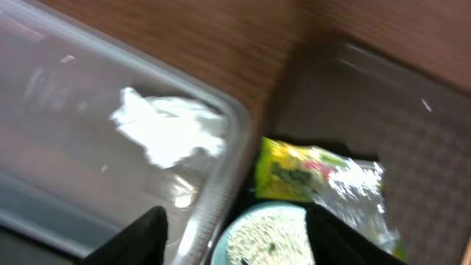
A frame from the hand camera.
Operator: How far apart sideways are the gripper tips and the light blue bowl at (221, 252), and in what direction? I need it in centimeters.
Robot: Just about 1.4 centimeters to the left.
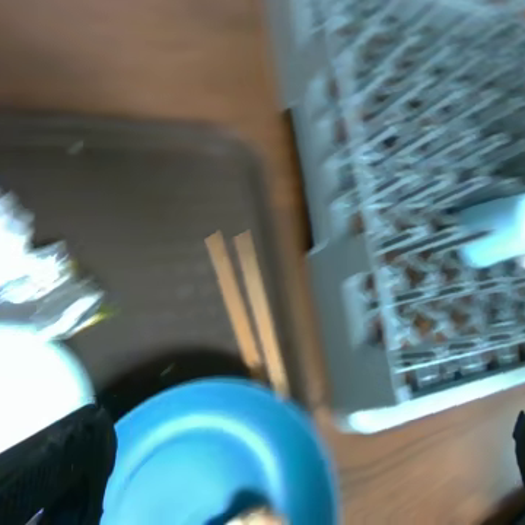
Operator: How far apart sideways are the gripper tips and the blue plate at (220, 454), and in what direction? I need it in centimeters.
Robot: Just about 7.9 centimeters to the left.
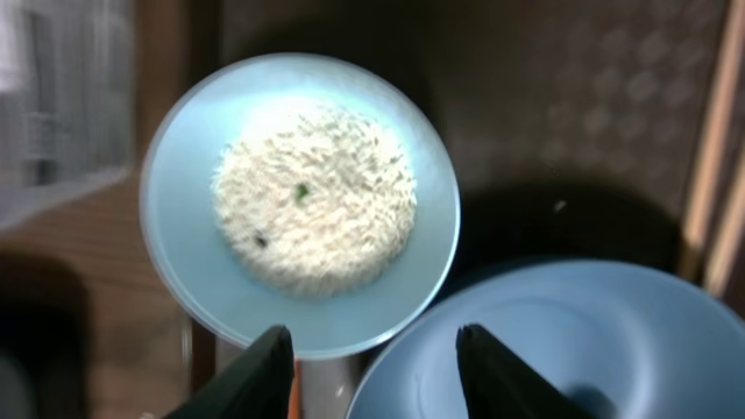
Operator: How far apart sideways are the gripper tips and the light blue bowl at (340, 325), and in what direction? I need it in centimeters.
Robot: Just about 1.5 centimeters to the left.
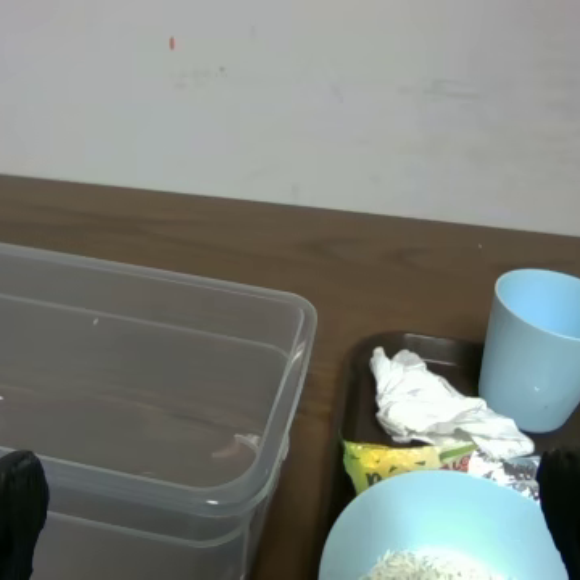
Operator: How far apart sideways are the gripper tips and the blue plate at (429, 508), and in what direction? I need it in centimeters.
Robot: Just about 6.2 centimeters to the right.
